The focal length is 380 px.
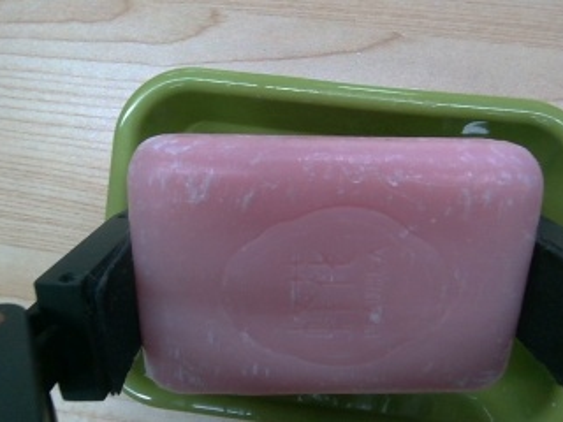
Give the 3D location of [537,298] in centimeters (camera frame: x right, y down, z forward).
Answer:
(5.0, 1.7, 7.2)

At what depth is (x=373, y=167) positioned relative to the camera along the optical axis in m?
0.064

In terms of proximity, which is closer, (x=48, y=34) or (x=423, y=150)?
(x=423, y=150)

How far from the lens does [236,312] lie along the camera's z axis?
2.86 inches

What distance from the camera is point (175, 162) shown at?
0.066 metres

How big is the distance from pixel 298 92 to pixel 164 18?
0.076 meters

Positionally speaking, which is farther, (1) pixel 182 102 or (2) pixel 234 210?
(1) pixel 182 102

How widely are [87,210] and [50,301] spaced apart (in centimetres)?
8.7

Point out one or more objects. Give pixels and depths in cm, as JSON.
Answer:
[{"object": "green soap dish", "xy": [350, 99], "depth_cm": 9.1}]

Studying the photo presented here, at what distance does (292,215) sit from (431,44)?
100 mm

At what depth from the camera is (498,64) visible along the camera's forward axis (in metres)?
0.128

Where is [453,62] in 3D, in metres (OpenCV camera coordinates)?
(0.060, -0.052, 0.129)

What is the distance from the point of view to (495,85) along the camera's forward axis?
0.128 m

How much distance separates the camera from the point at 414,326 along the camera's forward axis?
7.2cm

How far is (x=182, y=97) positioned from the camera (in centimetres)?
9.9

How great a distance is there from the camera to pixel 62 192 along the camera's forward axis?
142 mm

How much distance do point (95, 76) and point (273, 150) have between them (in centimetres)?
10.6

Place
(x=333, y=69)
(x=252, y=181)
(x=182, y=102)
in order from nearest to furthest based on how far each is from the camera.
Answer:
(x=252, y=181) < (x=182, y=102) < (x=333, y=69)
